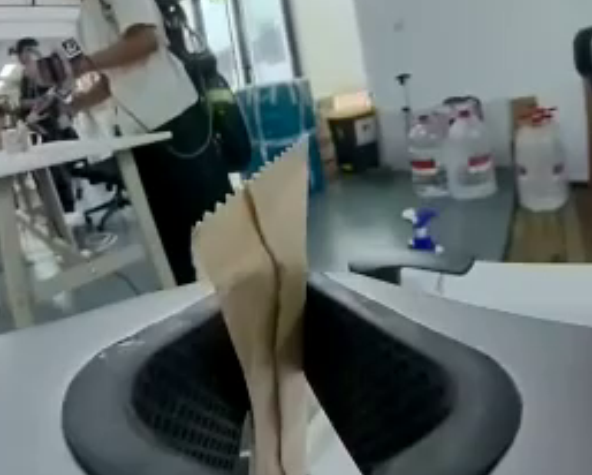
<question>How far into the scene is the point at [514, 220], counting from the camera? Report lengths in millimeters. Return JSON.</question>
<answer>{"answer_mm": 1779}</answer>
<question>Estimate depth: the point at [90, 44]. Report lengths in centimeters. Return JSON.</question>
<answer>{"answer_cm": 96.4}</answer>
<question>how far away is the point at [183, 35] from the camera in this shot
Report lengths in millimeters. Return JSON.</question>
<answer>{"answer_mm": 1036}</answer>
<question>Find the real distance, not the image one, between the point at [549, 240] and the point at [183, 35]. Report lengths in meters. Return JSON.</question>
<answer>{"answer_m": 1.852}</answer>
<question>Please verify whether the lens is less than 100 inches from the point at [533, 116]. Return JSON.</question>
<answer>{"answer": true}</answer>
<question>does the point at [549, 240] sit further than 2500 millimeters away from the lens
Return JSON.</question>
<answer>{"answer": false}</answer>
